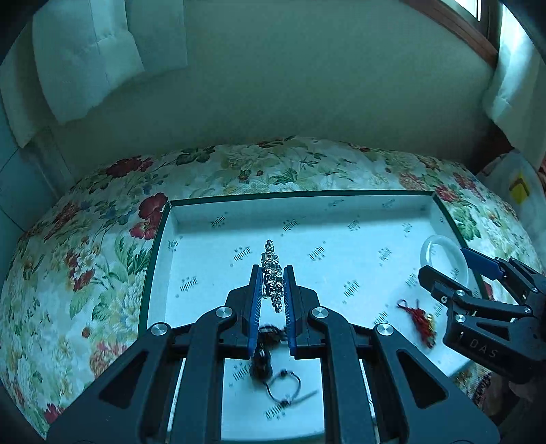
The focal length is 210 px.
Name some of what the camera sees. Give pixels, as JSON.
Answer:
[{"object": "window", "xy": [478, 10]}]

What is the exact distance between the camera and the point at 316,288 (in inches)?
7.09

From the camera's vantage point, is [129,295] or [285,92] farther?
[285,92]

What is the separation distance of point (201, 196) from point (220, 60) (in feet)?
0.81

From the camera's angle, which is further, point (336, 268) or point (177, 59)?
point (177, 59)

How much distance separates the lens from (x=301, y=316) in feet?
0.26

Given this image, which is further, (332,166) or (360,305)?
(332,166)

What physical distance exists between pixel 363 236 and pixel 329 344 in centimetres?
17.7

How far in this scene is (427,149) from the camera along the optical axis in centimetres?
46.1

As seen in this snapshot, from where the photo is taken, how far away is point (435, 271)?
0.12 m

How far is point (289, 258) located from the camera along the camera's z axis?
0.655 feet

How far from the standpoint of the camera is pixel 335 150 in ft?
1.09

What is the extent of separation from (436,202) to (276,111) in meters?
0.32

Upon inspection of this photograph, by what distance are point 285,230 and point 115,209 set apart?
0.26 metres

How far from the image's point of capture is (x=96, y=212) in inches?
10.02

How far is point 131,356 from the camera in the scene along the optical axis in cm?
4.8

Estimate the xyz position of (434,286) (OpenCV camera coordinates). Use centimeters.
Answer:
(11.7, 4.8, 11.4)

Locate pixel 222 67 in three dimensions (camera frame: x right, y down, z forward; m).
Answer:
(-0.089, -0.271, 0.294)
